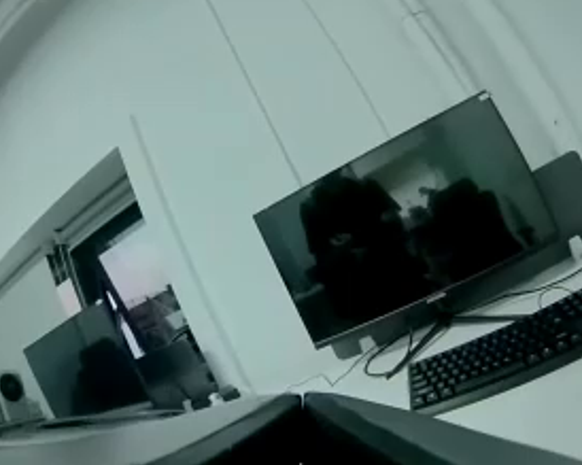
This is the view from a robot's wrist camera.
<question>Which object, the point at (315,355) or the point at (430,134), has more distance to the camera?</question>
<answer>The point at (315,355)</answer>
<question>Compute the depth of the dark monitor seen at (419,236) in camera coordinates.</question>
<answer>About 68.2 centimetres</answer>
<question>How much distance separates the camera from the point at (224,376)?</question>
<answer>About 106.9 centimetres</answer>
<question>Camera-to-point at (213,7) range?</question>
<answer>About 108.4 centimetres</answer>
